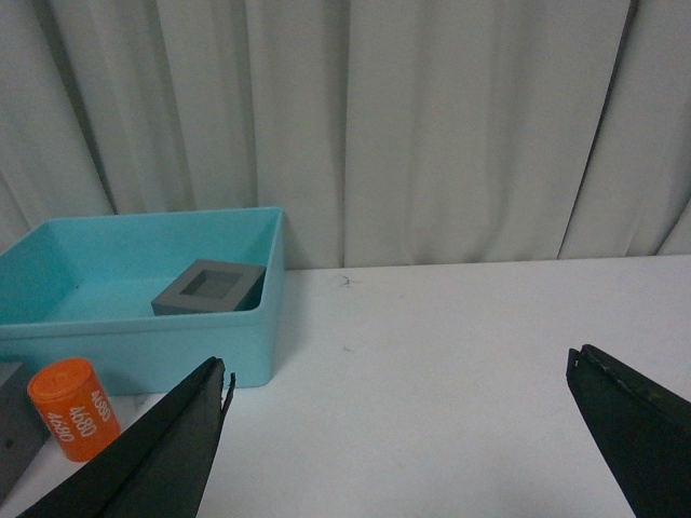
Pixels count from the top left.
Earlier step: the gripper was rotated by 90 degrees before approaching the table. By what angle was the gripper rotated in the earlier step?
90 degrees

is the camera less than 300 millimeters away from the white tabletop at pixel <486, 357>
no

Would you say pixel <121, 155> sits under 700 millimeters away from the camera?
yes

Compare the depth of pixel <648, 366> and pixel <99, 274>. Which is farther?
pixel <99, 274>

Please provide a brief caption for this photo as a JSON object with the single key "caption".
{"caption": "A tabletop scene with an open bin and a few small objects, viewed between the jaws of a gripper."}

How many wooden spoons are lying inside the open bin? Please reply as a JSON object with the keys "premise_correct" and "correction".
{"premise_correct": false, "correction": "No wooden spoons are visible in the bin; the object visible inside it is a grey block with a square recess."}

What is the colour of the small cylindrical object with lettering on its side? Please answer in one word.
Orange

